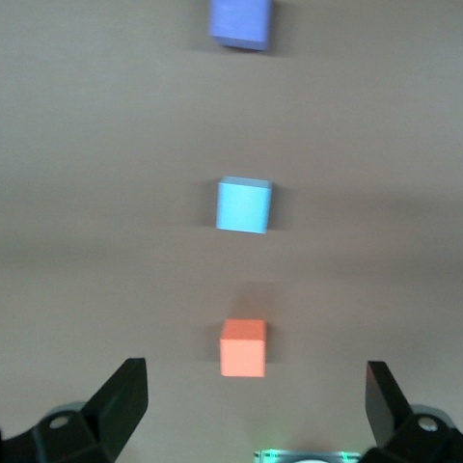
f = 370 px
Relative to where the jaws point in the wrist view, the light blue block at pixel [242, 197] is 6.8 centimeters up.
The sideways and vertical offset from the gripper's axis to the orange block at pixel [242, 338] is 4.8 centimeters left and 13.8 centimeters down.
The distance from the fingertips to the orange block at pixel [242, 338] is 39.8 centimeters.
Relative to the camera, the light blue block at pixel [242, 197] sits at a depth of 47.8 centimeters.
